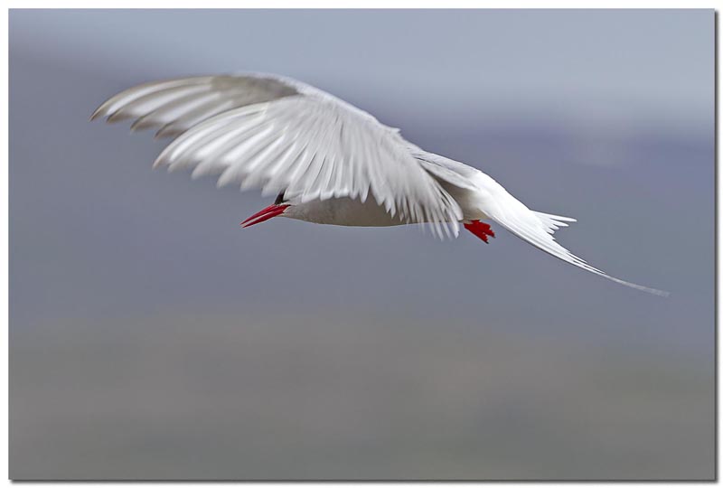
How far off is the white bird at (x=325, y=159) from whoever took this picture? -> 102.3 centimetres
How far off is pixel (x=207, y=139) from whoever took this picture? -> 98.7 centimetres
How far off is pixel (x=194, y=100) from whoever took this picture? -> 107.6 centimetres
How far off is pixel (x=313, y=165) from whoever took this picture? -> 101.5 centimetres
How far off is pixel (x=341, y=144) from whoever took this picture? -> 103.2 centimetres
How far apart are pixel (x=194, y=100) and the white bird at (x=325, y=159) in real space, point to point? -> 13.1 centimetres
Tell me the distance between pixel (x=313, y=165) and pixel (x=207, y=139). -> 8.5 centimetres
